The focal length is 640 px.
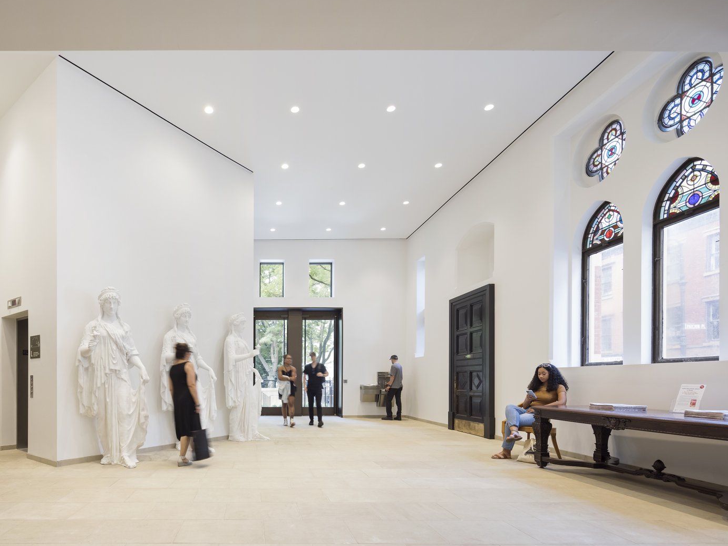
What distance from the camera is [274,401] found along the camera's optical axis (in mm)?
16151

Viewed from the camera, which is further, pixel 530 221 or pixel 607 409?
pixel 530 221

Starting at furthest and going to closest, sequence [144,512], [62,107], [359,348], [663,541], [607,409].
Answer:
[359,348]
[62,107]
[607,409]
[144,512]
[663,541]

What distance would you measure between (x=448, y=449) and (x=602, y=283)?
9.98ft

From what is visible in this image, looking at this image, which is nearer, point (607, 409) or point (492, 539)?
point (492, 539)

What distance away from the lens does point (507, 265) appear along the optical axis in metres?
9.75

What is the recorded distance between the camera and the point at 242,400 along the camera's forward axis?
9.65 metres

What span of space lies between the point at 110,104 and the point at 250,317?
4.13 m

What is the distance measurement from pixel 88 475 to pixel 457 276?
776 centimetres

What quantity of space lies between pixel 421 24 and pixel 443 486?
13.9 ft

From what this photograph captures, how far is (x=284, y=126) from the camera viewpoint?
9202 millimetres

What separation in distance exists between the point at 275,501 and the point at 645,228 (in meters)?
4.51

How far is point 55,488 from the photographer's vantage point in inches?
222

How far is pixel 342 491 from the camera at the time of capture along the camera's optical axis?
5.45 m

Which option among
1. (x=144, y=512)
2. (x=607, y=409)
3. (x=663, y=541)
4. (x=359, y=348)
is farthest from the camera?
(x=359, y=348)

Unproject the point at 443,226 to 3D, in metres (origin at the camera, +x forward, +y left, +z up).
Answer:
(13.45, -1.67, 0.99)

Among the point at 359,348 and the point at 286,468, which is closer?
the point at 286,468

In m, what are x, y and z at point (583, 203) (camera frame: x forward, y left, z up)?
(7.81, -2.71, 0.86)

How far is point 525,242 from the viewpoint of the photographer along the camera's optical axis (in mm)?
9050

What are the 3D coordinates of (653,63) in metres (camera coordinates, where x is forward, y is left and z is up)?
(6.29, -2.89, 2.09)

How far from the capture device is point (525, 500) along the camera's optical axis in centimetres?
508

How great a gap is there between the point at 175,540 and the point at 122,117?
19.7 feet

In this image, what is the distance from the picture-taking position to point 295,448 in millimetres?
8758
